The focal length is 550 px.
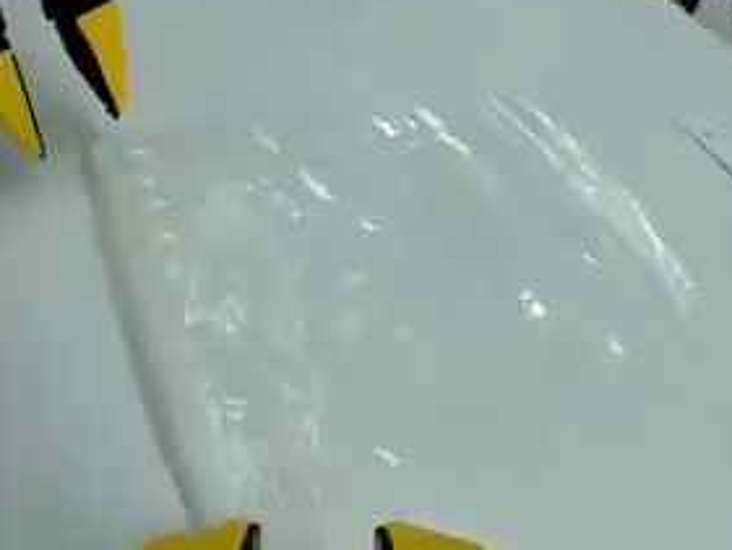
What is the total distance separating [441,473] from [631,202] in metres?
0.22

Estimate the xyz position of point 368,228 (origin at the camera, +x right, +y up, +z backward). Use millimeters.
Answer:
(1, 20, -233)

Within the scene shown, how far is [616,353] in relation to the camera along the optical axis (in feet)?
0.72

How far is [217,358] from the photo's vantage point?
0.17 metres

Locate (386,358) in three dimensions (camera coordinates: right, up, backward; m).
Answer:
(0.007, -0.029, -0.192)

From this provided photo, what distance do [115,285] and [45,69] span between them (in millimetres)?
170

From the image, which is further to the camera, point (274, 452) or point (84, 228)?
point (84, 228)

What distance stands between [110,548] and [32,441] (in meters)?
0.04

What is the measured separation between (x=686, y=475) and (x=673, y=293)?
105 millimetres

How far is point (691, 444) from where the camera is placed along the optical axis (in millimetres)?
196

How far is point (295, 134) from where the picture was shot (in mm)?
265

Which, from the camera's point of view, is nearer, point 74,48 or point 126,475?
point 126,475

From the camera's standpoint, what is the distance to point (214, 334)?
0.593ft

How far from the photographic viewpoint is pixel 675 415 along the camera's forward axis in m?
0.20

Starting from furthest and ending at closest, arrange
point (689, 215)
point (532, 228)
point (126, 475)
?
point (689, 215) > point (532, 228) > point (126, 475)

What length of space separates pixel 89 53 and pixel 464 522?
0.760 ft

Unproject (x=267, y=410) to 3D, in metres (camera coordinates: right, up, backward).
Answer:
(-0.031, -0.043, -0.168)

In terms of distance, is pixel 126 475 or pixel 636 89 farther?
pixel 636 89

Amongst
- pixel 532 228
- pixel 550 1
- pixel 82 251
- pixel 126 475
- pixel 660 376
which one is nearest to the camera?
pixel 126 475

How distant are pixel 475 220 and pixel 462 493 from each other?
0.13 metres

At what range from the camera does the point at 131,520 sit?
13.4cm

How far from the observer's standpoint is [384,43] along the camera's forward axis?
359 millimetres

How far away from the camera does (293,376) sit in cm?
17.8
